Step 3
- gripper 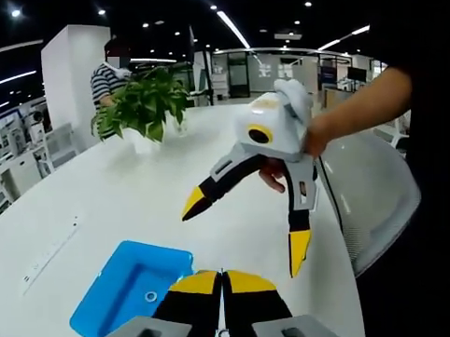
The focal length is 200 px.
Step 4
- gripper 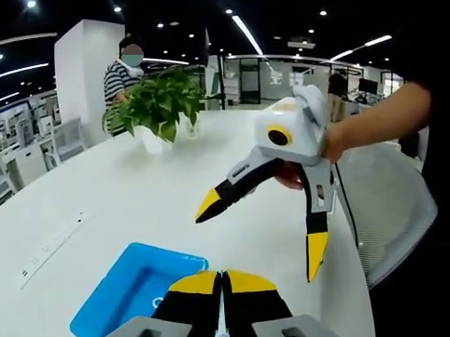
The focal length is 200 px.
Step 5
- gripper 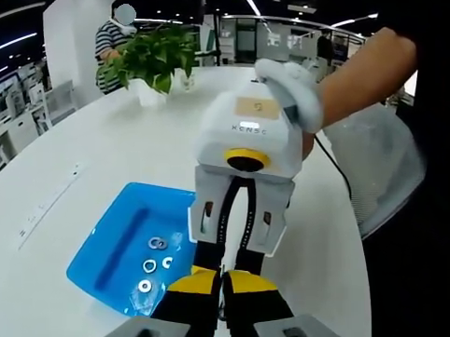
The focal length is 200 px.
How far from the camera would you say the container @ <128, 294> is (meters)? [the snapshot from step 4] 0.211 m
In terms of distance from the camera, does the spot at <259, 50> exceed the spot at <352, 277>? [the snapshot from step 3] yes
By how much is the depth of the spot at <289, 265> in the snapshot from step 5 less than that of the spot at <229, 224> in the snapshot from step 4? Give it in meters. 0.151 m
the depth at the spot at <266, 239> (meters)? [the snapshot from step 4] 0.323 m
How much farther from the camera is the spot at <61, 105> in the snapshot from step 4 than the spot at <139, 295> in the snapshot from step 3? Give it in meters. 2.224 m
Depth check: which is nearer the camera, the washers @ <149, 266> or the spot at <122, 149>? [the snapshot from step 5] the washers @ <149, 266>
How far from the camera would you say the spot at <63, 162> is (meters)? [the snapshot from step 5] 0.421 m
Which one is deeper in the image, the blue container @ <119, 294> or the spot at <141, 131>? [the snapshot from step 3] the spot at <141, 131>
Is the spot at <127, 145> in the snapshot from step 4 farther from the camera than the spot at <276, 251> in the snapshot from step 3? yes
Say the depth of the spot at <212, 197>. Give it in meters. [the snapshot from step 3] 0.248 m
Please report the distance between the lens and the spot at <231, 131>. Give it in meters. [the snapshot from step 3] 0.953 m
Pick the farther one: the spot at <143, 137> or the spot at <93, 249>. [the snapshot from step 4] the spot at <143, 137>
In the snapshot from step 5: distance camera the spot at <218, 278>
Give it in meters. 0.103 m
